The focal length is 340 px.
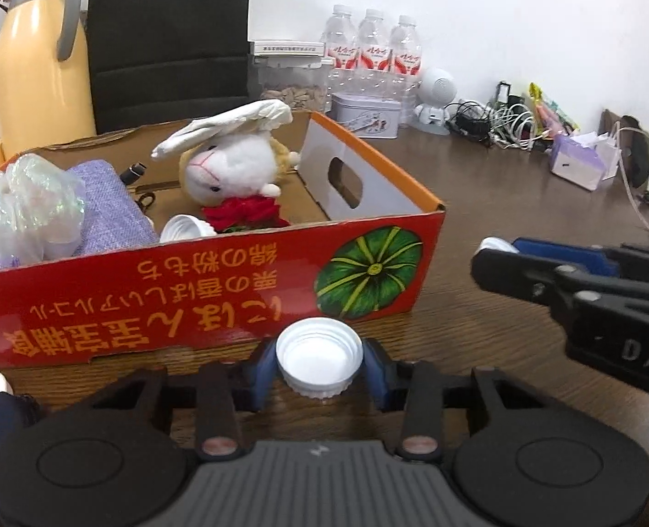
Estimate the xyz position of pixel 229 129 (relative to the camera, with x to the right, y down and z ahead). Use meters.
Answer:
(-0.060, -0.085, 0.200)

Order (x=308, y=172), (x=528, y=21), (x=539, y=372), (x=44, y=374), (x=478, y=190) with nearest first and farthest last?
1. (x=44, y=374)
2. (x=539, y=372)
3. (x=308, y=172)
4. (x=478, y=190)
5. (x=528, y=21)

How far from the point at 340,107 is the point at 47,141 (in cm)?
42.1

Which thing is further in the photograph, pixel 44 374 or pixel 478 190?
pixel 478 190

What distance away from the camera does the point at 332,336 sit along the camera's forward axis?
15.9 cm

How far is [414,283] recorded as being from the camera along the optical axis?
0.618 feet

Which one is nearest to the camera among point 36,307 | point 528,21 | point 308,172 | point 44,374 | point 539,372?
point 36,307

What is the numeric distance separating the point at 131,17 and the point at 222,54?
0.161 meters

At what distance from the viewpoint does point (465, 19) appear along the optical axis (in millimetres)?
539

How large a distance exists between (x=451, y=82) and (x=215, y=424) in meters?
0.684

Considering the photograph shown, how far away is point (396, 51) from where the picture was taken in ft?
1.734

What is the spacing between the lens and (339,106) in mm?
497

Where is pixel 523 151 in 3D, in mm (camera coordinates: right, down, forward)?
(425, -239, 616)

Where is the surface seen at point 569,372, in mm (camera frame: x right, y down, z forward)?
(155, 69, 167)

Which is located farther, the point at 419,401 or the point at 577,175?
the point at 577,175

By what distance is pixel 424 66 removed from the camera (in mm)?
593

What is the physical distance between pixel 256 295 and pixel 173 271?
0.040 m

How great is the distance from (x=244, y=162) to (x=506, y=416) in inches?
7.86

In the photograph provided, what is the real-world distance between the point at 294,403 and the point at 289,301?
48mm

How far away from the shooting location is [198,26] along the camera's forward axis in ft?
1.235

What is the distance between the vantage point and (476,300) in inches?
8.63

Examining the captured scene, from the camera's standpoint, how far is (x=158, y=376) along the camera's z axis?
0.291ft

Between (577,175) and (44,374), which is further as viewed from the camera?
(577,175)
